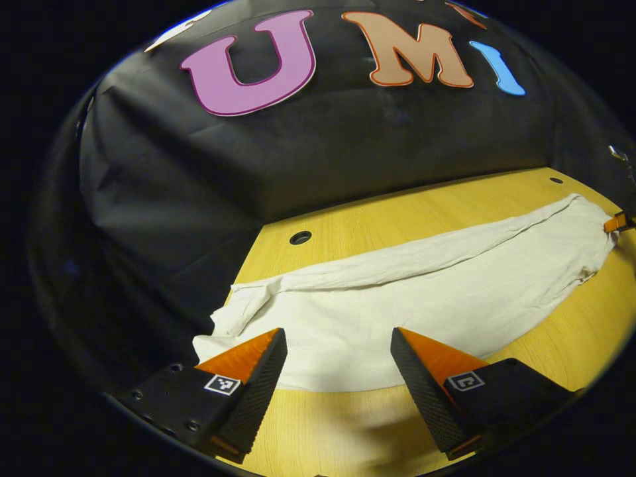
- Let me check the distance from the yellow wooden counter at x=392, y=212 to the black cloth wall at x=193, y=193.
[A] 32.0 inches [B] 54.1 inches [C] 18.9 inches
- [C]
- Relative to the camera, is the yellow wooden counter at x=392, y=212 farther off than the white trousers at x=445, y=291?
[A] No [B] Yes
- [B]
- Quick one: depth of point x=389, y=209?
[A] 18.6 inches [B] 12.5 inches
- [A]
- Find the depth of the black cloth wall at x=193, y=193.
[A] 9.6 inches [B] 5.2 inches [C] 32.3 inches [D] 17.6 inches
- [D]
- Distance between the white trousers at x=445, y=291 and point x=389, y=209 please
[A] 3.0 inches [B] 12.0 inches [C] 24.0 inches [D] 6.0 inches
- [B]
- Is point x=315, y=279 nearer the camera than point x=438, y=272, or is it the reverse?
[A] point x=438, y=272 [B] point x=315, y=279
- [A]
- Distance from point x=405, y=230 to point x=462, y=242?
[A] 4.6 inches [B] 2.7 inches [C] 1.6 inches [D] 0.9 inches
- [A]
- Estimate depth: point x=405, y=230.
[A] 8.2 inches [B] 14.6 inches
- [B]
